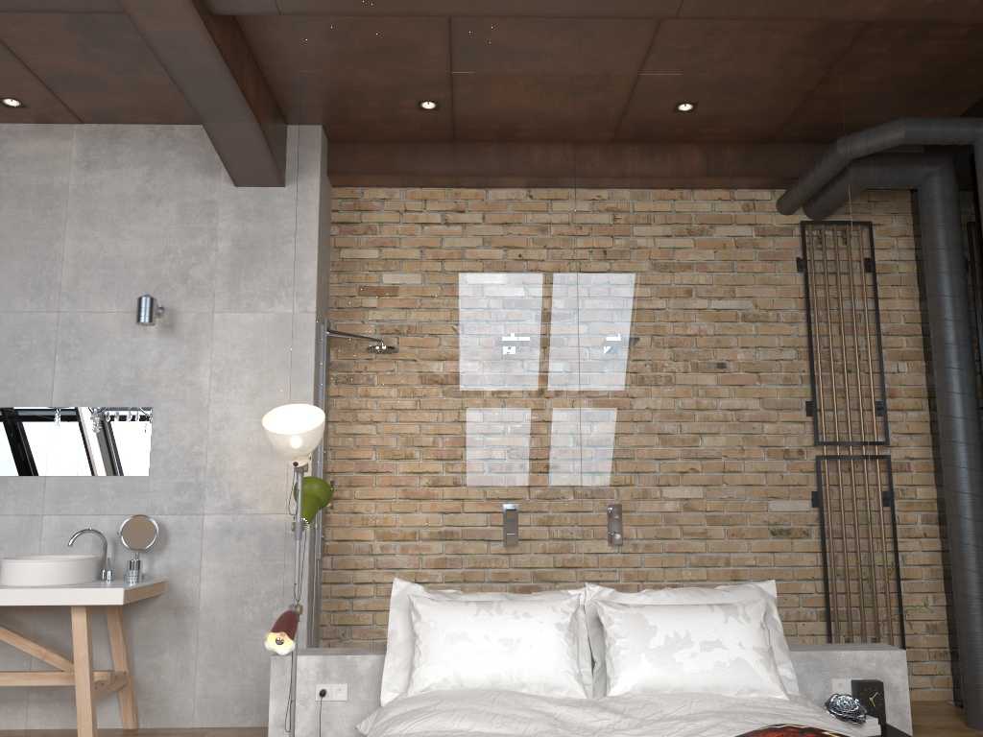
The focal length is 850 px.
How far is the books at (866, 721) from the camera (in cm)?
357.4
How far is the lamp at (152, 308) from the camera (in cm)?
470.9
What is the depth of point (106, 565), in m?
4.404
